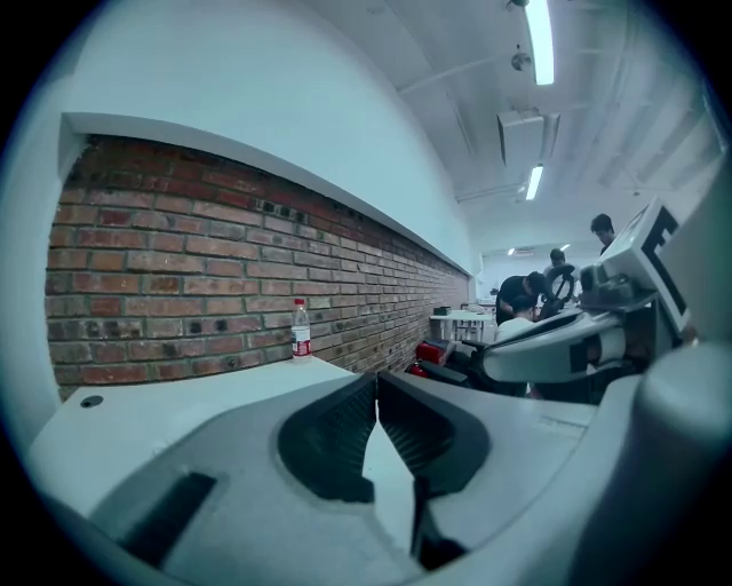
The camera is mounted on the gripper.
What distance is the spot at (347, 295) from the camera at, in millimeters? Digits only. 851
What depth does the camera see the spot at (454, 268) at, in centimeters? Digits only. 290.9
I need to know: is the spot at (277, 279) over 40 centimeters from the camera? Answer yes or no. yes
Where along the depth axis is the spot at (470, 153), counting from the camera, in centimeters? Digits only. 208.4
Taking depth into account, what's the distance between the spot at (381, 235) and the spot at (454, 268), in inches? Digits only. 91.0
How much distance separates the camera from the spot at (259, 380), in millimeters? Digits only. 415
